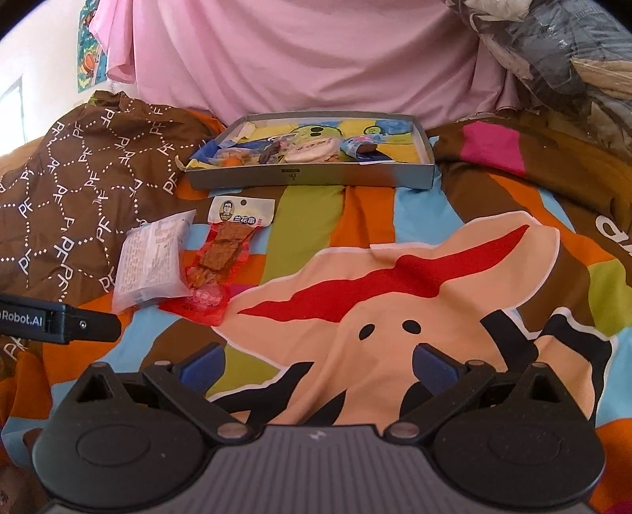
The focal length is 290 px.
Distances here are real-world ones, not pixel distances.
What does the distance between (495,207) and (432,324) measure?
0.156 metres

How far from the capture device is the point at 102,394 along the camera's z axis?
0.067 meters

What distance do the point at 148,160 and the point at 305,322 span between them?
37.1 centimetres

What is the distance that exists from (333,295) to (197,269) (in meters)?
0.158

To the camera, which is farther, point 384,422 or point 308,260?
point 308,260

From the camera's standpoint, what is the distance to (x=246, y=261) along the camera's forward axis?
0.316m

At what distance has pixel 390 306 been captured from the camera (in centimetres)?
22.4

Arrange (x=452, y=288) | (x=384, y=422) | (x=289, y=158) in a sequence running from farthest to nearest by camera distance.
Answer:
(x=289, y=158), (x=452, y=288), (x=384, y=422)

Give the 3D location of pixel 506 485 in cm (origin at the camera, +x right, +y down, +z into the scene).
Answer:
(3.3, 3.7, 3.4)

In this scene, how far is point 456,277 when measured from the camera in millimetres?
220

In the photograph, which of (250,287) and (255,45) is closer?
(250,287)

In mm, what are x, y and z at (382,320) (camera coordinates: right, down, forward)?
(47, 33, 213)

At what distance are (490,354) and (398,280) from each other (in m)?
0.114

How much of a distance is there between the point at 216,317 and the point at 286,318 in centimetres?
7.0

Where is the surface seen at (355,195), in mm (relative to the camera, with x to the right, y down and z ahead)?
(44, -101, 354)

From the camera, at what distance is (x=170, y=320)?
10.20 inches

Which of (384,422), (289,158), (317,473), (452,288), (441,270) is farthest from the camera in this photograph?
(289,158)

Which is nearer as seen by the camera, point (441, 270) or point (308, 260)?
point (441, 270)

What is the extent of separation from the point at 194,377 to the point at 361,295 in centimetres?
18.6

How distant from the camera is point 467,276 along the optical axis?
0.217m

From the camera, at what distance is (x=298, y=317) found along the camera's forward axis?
257 mm

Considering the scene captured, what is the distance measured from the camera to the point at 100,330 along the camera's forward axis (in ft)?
0.476

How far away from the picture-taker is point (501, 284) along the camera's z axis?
0.645ft
